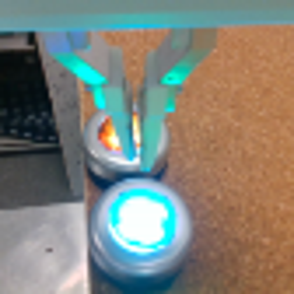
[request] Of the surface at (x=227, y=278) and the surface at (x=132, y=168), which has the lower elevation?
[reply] the surface at (x=227, y=278)
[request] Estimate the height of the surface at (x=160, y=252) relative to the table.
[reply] 3.6 centimetres
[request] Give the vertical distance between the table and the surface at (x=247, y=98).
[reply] 0.0 centimetres
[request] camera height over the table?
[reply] 25.8 centimetres
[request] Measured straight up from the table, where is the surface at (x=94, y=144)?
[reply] 3.7 centimetres
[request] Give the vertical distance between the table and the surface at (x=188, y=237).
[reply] 3.4 centimetres
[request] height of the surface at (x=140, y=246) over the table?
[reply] 4.0 centimetres
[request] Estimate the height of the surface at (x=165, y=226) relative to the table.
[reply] 4.1 centimetres
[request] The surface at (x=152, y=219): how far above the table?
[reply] 4.3 centimetres
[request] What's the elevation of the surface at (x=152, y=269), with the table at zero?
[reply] 3.2 centimetres
